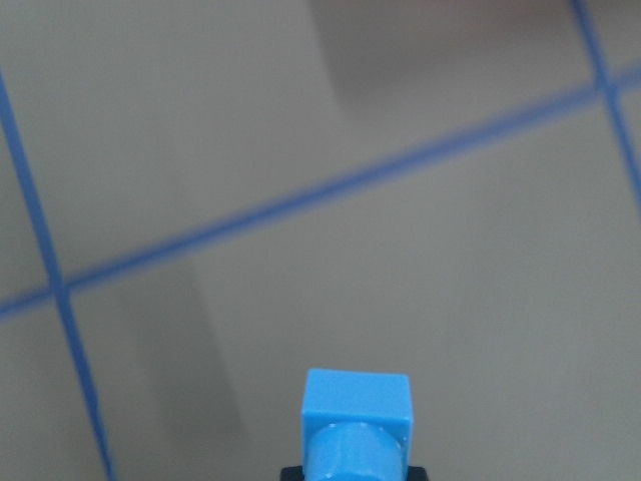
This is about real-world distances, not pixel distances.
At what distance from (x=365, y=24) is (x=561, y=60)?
14.3cm

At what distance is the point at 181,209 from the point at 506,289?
0.770 feet

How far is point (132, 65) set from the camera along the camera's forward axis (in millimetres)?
332

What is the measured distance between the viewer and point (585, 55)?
0.33 meters

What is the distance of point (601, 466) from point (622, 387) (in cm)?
5.7

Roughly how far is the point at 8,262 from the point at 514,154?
364mm

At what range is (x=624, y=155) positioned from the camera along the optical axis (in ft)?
1.09

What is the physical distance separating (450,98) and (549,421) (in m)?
0.24

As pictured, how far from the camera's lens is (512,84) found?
332 mm

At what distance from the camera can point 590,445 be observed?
32.4 cm

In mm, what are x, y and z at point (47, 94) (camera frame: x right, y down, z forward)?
(-195, -106, 331)

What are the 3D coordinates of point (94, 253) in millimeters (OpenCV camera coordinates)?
(-158, 7, 325)

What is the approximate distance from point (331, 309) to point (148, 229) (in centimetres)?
13.9

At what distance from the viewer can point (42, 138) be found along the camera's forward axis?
0.33 metres

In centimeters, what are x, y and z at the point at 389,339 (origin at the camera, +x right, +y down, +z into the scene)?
(4.8, 6.7, 32.6)

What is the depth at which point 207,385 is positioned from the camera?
32.1 cm

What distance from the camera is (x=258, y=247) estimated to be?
32.7 centimetres

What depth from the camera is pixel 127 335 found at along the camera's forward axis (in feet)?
1.06
